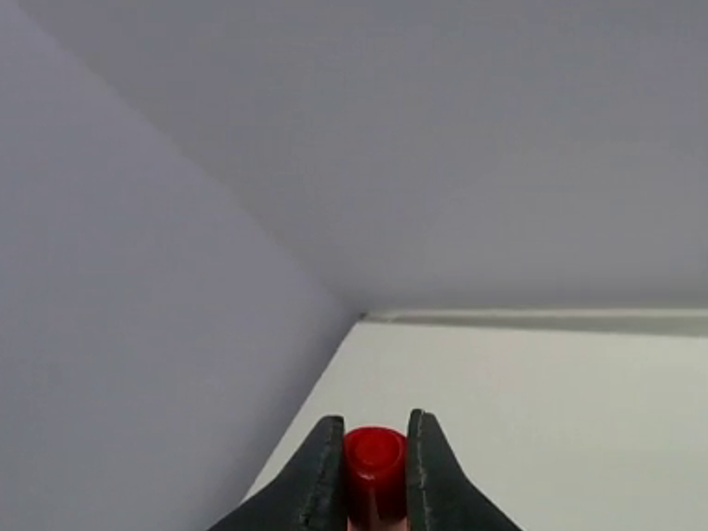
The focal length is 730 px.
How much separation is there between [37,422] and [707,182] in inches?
25.52

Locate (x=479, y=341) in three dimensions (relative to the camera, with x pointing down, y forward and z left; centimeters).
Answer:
(7.7, 72.8, -12.7)

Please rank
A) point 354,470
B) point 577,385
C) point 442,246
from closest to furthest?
point 354,470 < point 577,385 < point 442,246

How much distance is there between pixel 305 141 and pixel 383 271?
192 mm

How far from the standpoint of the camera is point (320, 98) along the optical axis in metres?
0.622

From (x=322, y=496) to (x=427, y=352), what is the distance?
0.685 metres

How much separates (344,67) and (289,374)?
44.3 centimetres

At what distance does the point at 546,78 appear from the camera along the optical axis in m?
0.466

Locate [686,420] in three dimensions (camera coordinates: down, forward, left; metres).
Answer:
(0.111, 0.499, -0.239)

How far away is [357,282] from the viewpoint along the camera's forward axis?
877 millimetres

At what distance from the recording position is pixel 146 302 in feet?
2.650

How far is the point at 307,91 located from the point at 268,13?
73 mm

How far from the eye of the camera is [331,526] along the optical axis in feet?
0.322

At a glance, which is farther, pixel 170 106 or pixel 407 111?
pixel 170 106

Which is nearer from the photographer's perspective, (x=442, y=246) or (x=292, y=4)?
(x=292, y=4)

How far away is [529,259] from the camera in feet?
2.104

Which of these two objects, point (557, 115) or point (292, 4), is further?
point (292, 4)

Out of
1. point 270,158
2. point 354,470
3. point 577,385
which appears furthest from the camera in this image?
point 270,158

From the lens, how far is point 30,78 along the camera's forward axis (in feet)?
2.473

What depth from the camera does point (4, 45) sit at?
742 millimetres

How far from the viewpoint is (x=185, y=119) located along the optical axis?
2.561ft

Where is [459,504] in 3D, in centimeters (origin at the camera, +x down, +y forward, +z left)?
(3.1, 9.2, -1.4)

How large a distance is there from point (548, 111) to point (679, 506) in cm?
27.6
